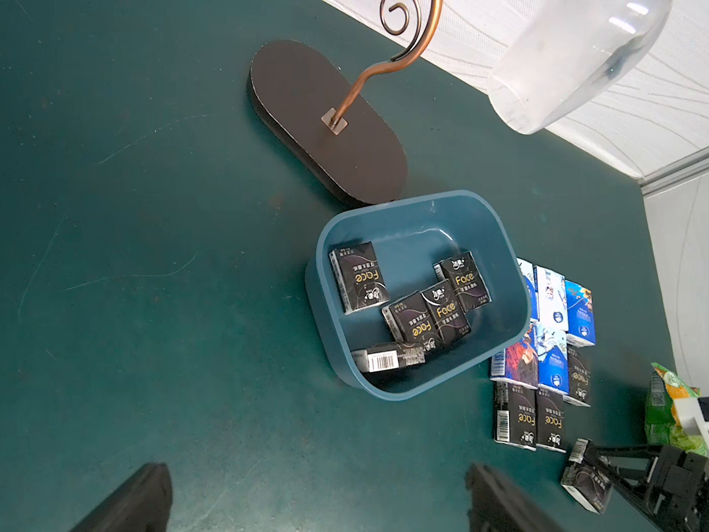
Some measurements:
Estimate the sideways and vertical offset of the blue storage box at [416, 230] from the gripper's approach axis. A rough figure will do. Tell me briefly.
It's 12 cm to the right and 3 cm down.
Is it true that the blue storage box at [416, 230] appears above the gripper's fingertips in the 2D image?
Yes.
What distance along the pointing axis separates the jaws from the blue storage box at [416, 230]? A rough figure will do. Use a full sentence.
The approach-axis offset between the TCP and the blue storage box at [416, 230] is 33 cm.
